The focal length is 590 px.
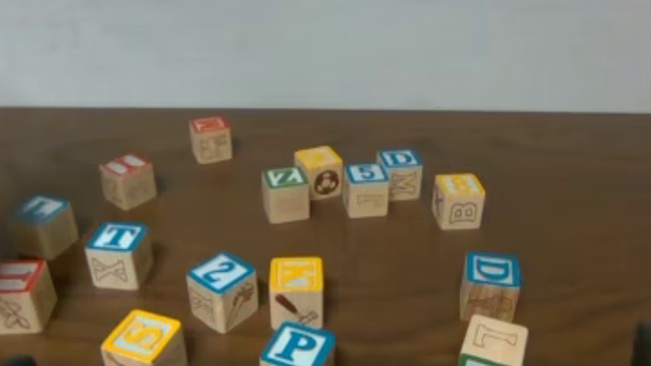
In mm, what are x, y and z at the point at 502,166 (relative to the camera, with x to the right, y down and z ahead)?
(160, -14, 526)

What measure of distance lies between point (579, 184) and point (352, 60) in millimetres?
253

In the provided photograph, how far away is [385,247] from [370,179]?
5.4 cm

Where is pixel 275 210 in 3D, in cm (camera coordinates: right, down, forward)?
(-3.7, 2.0, 43.6)

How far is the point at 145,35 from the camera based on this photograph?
0.591 meters

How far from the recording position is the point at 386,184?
0.439 metres

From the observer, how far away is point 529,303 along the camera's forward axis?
0.369 metres

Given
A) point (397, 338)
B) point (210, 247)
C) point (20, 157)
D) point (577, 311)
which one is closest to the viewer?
point (397, 338)

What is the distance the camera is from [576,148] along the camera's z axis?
0.563 meters

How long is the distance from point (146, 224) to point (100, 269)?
78mm

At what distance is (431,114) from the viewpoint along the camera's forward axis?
0.626 metres

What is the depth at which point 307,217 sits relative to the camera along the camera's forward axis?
0.447 meters

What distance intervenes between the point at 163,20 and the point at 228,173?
0.615 feet

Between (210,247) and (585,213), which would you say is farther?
(585,213)

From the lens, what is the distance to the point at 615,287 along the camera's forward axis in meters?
0.383

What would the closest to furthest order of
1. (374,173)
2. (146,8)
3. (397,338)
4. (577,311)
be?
(397,338), (577,311), (374,173), (146,8)

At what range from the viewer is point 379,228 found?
43.8 cm

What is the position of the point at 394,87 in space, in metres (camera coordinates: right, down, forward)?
(0.073, -0.101, 0.622)

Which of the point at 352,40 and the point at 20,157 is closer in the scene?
the point at 20,157

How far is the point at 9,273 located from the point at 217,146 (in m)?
0.217

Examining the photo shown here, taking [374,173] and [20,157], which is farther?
[20,157]

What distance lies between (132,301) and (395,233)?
0.618 ft

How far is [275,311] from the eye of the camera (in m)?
0.336
